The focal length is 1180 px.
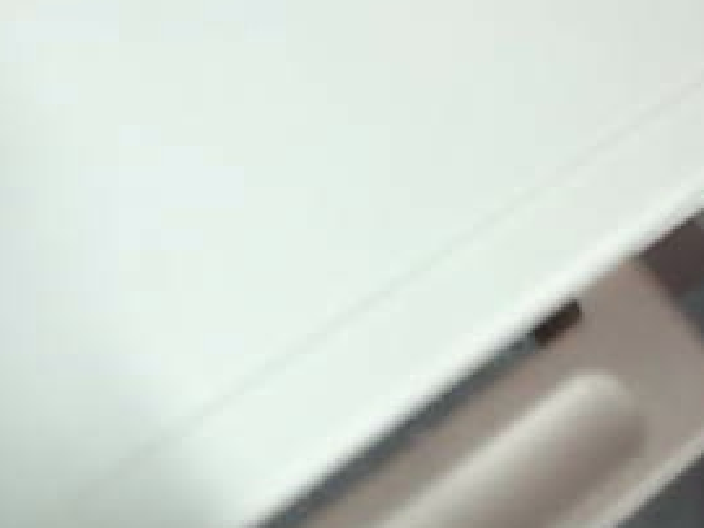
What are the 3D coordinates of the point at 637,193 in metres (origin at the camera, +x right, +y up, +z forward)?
(0.030, 0.007, 0.136)

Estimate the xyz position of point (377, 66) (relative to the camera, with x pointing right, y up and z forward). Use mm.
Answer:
(2, 21, 129)

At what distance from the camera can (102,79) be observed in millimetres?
117

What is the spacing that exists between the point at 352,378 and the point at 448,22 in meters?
0.04

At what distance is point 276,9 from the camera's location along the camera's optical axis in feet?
0.42

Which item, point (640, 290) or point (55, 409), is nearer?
point (55, 409)

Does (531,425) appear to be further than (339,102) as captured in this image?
Yes

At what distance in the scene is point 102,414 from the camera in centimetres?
10.7

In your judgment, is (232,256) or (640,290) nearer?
(232,256)

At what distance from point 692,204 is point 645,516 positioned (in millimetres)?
257

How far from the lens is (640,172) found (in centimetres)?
13.7

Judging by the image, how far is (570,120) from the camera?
0.14m

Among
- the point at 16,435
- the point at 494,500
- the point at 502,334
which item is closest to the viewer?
the point at 16,435

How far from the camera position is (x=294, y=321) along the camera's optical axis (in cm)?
11.7

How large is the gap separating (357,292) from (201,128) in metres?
0.02

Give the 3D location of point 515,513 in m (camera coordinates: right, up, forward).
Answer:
(0.020, -0.030, 0.146)

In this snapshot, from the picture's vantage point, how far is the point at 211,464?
0.11 metres

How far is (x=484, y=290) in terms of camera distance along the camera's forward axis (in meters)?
0.12

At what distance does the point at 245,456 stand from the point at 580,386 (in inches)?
2.31

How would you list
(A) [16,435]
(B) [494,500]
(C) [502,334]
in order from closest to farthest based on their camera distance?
1. (A) [16,435]
2. (C) [502,334]
3. (B) [494,500]

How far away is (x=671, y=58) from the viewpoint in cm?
14.3

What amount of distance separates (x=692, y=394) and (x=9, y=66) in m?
0.10

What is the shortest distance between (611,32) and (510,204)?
0.084 feet
